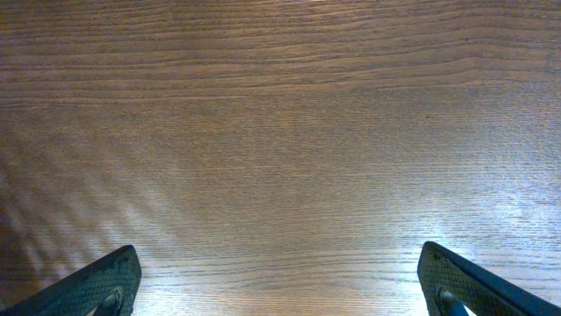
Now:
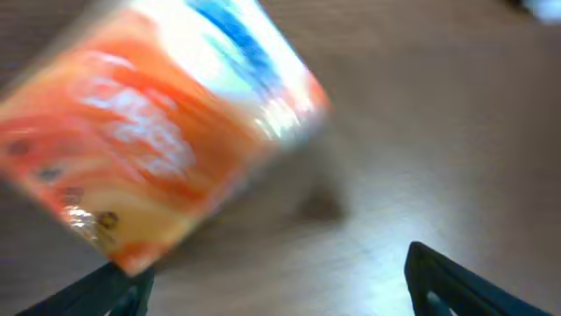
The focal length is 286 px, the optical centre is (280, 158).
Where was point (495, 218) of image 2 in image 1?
[519, 46]
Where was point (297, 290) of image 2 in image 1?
[362, 69]
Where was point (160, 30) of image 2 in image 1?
out of view
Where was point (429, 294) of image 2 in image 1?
on the gripper
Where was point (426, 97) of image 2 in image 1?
out of view
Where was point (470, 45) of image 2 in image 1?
out of view
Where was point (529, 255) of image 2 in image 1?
[541, 81]
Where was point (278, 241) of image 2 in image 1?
[355, 34]
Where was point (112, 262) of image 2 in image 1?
on the gripper
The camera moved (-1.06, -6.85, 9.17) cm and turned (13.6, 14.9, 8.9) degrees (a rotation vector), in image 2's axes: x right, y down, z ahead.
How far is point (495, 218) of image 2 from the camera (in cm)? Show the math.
Same point in image 1: (519, 46)
Lens distortion: small
Without the rotation = (519, 46) rotated by (-13.6, -14.9, -8.9) degrees = (392, 106)
Shift in y = 106 - 218 = -112 px
Pixels from centre = 106 - 158 = -52 px
Depth = (focal length * move down - pixels from centre * move ahead) / shift = (286 * (-6.85) - (-52) * 9.17) / (-112) = (-1959.1 - (-476.84)) / (-112) = -1482.26 / (-112) = 13.2 cm
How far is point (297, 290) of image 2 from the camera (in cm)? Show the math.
Same point in image 1: (362, 69)
Lens distortion: small
Without the rotation = (362, 69) rotated by (-13.6, -14.9, -8.9) degrees = (275, 136)
Shift in y = 136 - 290 = -154 px
Pixels from centre = 136 - 158 = -22 px
Depth = (focal length * move down - pixels from centre * move ahead) / shift = (286 * (-6.85) - (-22) * 9.17) / (-154) = (-1959.1 - (-201.74)) / (-154) = -1757.36 / (-154) = 11.4 cm
